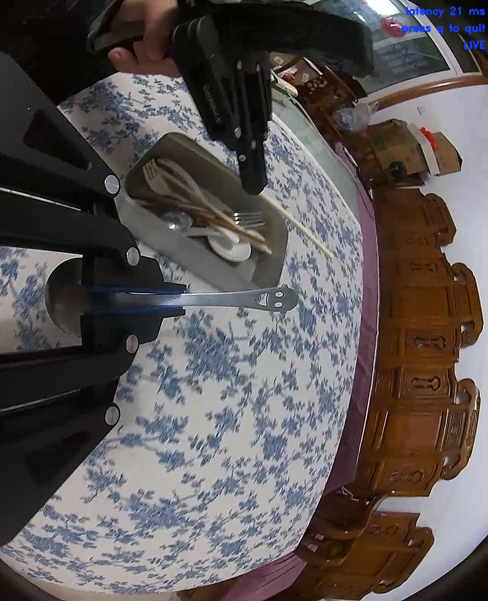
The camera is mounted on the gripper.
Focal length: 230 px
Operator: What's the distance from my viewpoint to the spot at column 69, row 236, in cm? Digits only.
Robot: 5.0
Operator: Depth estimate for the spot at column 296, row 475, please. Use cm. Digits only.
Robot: 34.5
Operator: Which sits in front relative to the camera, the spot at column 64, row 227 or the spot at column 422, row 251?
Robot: spot at column 64, row 227
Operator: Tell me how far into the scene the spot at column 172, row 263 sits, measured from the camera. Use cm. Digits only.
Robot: 25.1
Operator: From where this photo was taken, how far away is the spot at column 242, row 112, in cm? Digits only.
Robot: 10.8
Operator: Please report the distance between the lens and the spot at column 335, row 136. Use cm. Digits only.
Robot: 137.2
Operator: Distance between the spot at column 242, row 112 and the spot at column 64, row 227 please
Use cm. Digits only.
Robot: 12.4
